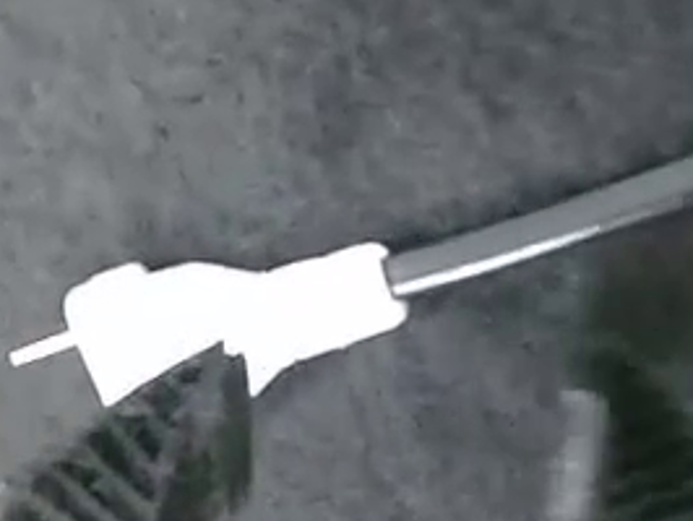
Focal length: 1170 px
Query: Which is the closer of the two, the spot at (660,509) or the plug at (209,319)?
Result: the spot at (660,509)
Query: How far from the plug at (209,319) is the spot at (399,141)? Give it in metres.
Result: about 0.037 metres
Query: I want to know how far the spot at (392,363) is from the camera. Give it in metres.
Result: about 0.153 metres
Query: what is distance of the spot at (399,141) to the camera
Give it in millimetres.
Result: about 142 millimetres
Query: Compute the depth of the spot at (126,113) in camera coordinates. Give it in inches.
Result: about 6.2 inches
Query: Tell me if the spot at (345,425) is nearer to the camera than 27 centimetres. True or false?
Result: true
